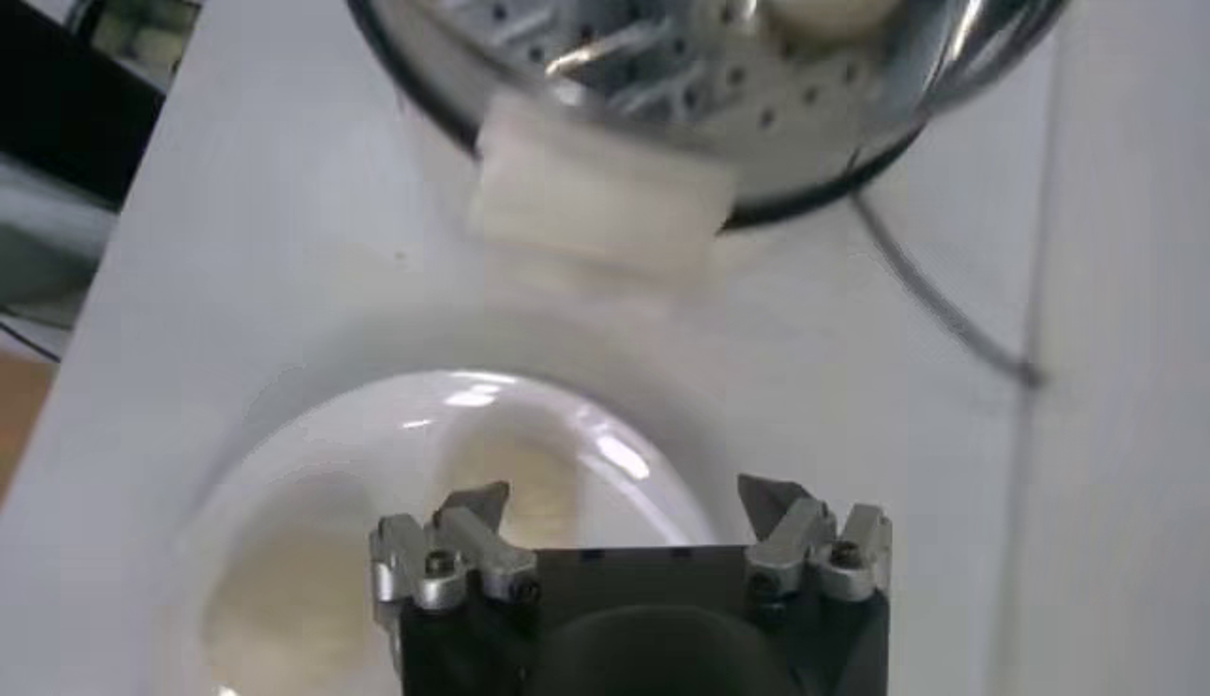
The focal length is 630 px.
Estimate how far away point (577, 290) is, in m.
0.40
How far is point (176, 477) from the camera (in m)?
0.34
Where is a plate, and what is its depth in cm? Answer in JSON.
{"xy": [284, 511], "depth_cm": 33.5}
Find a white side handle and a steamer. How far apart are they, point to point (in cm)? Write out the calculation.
White side handle: at (602, 190), depth ≈ 20.0 cm
Steamer: at (757, 95), depth ≈ 27.2 cm
Offset across the image ≈ 9.1 cm
Depth offset = 27.2 − 20.0 = 7.2 cm
Straight-line distance = √(offset across the image² + depth offset²) = √(9.1² + 7.2²) = 11.6 cm
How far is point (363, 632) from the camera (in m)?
0.34
